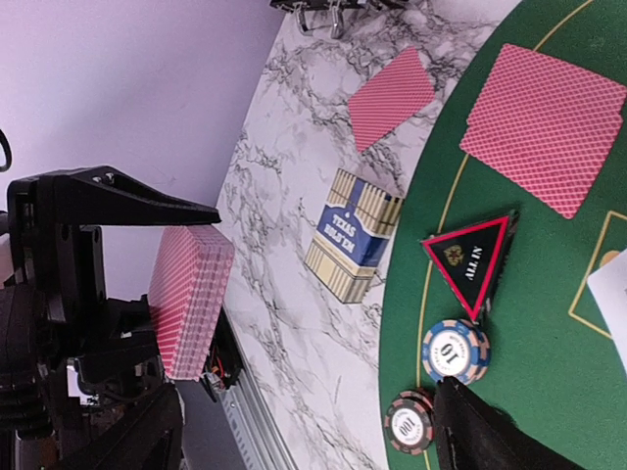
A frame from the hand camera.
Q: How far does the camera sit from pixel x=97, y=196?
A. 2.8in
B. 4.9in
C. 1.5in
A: B
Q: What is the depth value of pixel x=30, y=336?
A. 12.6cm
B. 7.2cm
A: B
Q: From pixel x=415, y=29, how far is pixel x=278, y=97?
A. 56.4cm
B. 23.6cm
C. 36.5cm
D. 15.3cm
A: B
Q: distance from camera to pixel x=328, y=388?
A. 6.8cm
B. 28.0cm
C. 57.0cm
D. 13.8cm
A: B
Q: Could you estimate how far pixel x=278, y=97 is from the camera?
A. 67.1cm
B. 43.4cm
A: B
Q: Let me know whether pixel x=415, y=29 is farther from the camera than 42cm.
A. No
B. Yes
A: A
